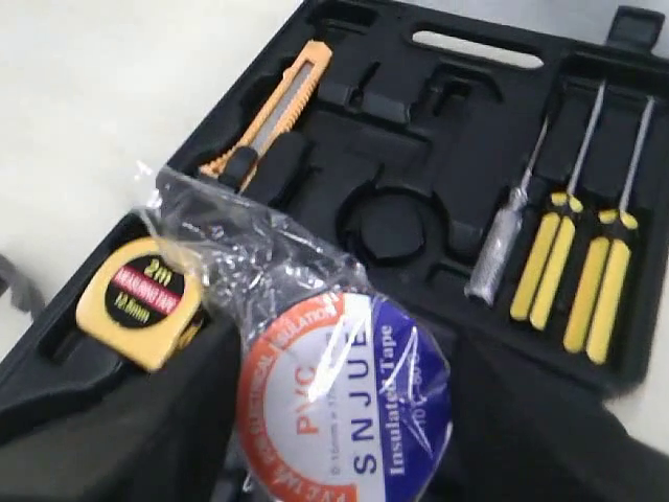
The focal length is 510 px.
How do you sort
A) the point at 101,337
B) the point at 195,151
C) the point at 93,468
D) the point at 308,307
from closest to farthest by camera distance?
1. the point at 93,468
2. the point at 308,307
3. the point at 101,337
4. the point at 195,151

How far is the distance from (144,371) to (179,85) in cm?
22.3

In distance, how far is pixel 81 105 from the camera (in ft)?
1.244

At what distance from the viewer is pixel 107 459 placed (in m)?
0.068

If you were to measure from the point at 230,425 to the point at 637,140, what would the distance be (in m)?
0.290

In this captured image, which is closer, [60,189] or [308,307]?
[308,307]

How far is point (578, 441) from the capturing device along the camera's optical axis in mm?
77

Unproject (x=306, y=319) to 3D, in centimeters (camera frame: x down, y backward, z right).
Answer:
(2.0, -11.4, -0.6)

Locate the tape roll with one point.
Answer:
(344, 404)

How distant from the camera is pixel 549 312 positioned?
24.7 centimetres

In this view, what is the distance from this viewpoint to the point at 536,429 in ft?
0.263

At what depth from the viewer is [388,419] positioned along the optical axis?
0.076 m

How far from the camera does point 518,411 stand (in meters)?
0.087

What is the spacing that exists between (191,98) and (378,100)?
0.455 ft

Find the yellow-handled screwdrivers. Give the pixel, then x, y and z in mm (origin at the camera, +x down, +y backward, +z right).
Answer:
(553, 274), at (23, -258, 109)

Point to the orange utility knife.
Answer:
(274,115)

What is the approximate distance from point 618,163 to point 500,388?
24.8 cm

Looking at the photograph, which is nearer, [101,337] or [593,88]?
[101,337]

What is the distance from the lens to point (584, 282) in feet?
0.833

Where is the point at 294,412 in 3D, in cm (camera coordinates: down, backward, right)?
(2.7, -7.7, -0.6)
